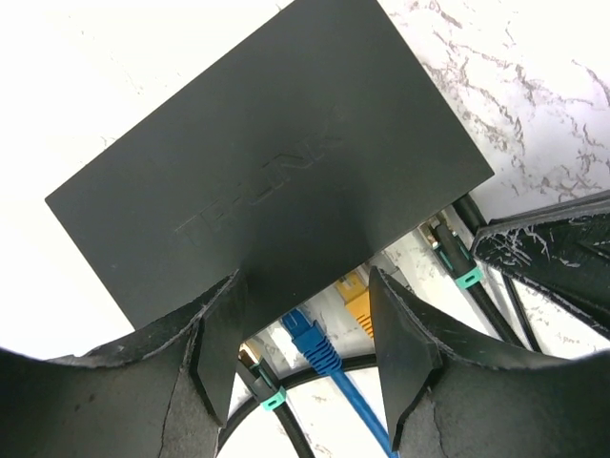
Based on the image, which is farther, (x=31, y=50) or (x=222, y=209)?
(x=31, y=50)

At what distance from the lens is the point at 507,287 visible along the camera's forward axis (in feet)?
0.556

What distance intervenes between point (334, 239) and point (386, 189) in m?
0.028

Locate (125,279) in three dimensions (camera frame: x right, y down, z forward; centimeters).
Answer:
(-7.9, 2.1, 15.8)

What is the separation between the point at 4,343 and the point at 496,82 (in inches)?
10.81

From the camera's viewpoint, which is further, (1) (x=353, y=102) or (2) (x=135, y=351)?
(1) (x=353, y=102)

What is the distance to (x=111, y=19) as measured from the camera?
176 mm

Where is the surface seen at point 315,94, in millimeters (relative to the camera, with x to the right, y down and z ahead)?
(2, -53, 146)

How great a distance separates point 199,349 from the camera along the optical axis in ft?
0.279

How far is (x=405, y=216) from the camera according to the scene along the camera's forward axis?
0.479 feet

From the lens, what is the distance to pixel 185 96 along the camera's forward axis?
15.0cm

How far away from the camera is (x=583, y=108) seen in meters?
0.160

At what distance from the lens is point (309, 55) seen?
0.475 ft

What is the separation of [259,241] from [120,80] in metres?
0.107

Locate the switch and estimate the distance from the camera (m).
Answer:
(276,153), 0.149 m

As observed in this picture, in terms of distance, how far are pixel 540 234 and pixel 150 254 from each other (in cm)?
15.2

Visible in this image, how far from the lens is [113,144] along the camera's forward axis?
15.4 centimetres

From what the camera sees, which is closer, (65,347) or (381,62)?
(381,62)
